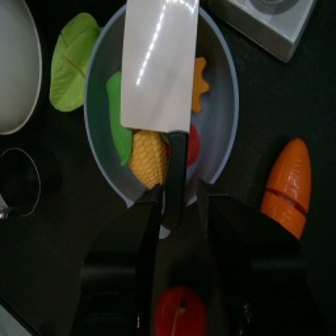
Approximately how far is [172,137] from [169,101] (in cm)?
1.8

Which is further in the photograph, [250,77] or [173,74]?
[250,77]

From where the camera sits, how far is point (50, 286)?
0.277m

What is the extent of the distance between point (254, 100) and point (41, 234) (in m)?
0.281

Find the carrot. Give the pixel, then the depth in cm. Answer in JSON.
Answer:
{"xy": [289, 185], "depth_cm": 15.8}

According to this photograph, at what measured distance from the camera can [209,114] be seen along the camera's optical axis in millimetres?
181

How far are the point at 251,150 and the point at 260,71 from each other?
0.168 feet

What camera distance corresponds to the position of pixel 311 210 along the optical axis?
17.9 cm

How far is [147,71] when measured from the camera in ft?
0.452

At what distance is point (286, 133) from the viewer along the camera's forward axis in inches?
6.94

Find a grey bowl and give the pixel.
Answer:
(222, 125)

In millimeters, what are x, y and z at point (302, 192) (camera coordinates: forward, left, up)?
(157, -102, -15)

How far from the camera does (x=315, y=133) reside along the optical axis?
6.74 inches

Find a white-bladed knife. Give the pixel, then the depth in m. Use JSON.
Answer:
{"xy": [160, 59], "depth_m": 0.135}

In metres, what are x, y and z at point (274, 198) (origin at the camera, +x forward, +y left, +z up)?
(0.164, -0.085, -0.019)

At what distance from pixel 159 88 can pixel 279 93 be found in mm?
106

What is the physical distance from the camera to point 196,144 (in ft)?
0.604

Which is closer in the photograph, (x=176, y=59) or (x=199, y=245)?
(x=176, y=59)

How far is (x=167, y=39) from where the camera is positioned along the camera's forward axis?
0.435ft

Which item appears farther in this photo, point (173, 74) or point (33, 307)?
point (33, 307)
